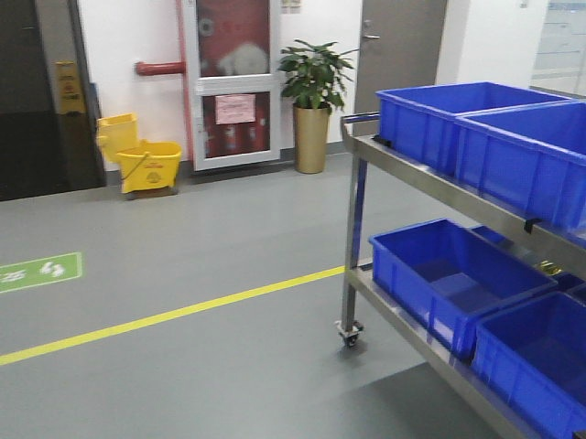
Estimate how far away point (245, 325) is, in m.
1.971
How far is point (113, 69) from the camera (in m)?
3.117
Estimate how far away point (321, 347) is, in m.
1.853
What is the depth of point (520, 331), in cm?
127.2
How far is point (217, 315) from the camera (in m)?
2.078
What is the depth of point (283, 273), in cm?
234.0
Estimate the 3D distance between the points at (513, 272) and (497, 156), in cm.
55.7
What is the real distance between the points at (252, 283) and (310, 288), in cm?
29.9
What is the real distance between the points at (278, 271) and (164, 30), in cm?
196.6
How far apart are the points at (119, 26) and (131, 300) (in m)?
1.994
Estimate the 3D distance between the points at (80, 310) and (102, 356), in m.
0.426
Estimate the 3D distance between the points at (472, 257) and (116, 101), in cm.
264.1
